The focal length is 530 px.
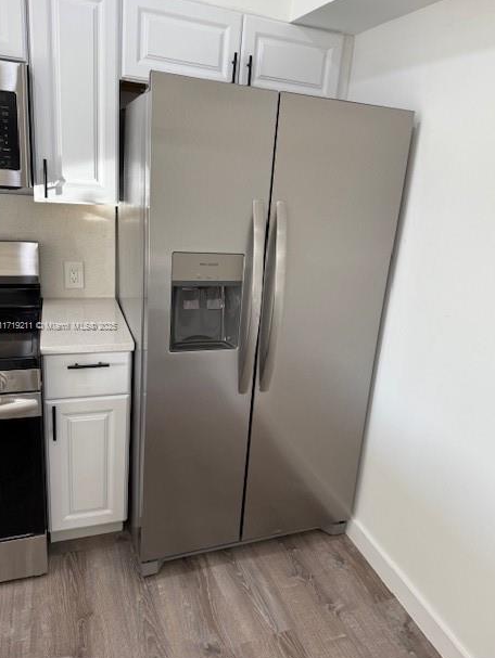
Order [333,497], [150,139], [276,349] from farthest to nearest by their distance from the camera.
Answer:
1. [333,497]
2. [276,349]
3. [150,139]

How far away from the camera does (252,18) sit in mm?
1952

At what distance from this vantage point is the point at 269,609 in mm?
1932

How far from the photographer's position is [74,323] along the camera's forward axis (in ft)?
6.74

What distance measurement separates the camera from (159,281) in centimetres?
168

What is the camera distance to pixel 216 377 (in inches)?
73.5

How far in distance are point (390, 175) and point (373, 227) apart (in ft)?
0.62

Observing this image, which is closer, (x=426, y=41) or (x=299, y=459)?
(x=426, y=41)

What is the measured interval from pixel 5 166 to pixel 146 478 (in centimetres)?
119

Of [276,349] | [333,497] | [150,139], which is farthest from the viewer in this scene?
[333,497]

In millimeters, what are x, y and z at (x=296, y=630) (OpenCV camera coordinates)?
(174, 1059, 1855)

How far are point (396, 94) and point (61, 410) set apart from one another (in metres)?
1.69

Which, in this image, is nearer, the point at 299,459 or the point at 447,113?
the point at 447,113

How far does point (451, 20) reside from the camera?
1686 millimetres

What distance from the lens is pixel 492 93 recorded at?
5.11ft

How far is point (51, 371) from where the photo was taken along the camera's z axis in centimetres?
185

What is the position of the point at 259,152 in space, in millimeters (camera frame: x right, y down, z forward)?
(40, -563, 1675)

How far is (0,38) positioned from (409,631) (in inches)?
96.9

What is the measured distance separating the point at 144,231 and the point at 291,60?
0.97 metres

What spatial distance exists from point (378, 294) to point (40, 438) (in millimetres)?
1329

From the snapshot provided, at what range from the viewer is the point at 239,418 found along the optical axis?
1.95 meters

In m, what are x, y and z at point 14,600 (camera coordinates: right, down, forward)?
(-0.82, 0.96, 1.88)

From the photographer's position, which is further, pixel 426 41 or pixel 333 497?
pixel 333 497
